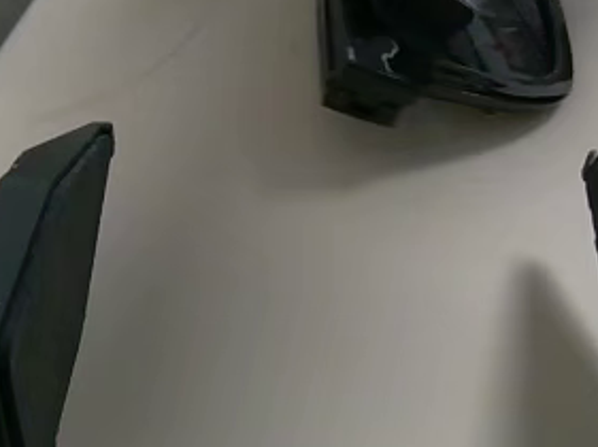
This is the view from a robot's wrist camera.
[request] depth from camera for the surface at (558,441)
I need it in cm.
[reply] 12.7 cm
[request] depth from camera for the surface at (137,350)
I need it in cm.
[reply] 12.9 cm
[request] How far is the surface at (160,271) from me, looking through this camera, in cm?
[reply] 13.7 cm
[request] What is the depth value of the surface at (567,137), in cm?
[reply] 16.3 cm
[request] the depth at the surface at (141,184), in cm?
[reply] 14.7 cm
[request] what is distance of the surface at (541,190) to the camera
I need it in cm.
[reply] 15.4 cm
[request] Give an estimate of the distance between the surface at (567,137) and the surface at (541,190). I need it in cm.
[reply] 1.5 cm
